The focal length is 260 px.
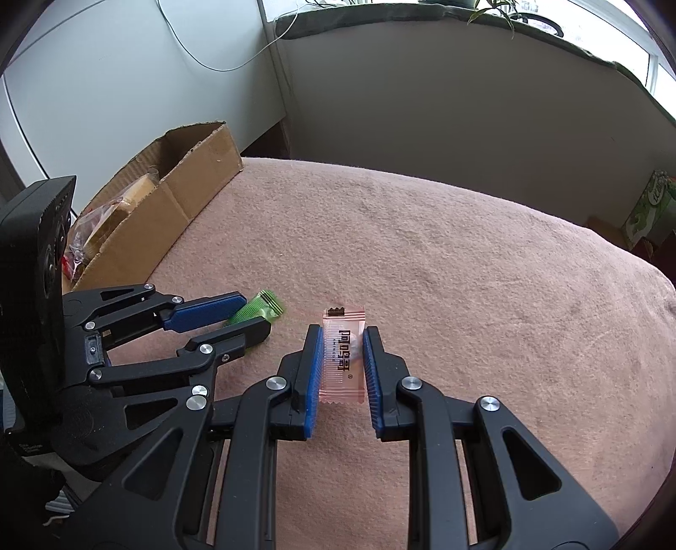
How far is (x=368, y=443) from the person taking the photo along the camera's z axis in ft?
0.38

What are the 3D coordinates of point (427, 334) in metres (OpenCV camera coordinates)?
(0.053, 0.040, 0.148)

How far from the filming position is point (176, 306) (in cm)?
13.7

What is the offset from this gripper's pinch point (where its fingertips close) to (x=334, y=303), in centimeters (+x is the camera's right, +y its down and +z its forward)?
(-0.5, -1.3, 3.9)

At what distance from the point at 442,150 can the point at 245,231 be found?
1.908ft

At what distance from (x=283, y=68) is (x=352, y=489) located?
829 millimetres

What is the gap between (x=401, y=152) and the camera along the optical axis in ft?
2.14

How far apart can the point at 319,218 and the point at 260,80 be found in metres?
0.60

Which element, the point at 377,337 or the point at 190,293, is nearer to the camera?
the point at 377,337

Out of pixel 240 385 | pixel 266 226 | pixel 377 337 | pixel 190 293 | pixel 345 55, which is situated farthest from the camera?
pixel 345 55

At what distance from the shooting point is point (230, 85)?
0.47 m

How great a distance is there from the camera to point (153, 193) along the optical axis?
0.18 metres

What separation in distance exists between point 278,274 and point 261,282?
0.01m

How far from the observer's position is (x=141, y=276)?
19.3cm

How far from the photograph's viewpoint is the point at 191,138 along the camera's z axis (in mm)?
284

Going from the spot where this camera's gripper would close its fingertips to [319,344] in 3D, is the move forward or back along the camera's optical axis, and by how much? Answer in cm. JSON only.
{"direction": "back", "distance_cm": 2.2}

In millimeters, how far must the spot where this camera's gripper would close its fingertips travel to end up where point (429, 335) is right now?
56

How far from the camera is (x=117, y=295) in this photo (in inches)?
4.97

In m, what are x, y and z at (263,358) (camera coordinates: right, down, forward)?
(-0.048, 0.057, 0.152)

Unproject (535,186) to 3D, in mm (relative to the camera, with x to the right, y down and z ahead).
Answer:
(525, -217, 530)

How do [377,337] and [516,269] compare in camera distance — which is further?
[516,269]

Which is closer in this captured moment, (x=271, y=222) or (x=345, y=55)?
(x=271, y=222)

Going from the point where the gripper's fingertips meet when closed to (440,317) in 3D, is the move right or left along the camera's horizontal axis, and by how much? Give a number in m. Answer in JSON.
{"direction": "right", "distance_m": 0.062}

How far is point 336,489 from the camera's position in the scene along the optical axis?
101 millimetres

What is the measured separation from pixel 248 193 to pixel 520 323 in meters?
0.27

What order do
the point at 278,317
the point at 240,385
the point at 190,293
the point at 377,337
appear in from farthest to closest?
the point at 190,293
the point at 278,317
the point at 240,385
the point at 377,337

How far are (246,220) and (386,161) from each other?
581 mm
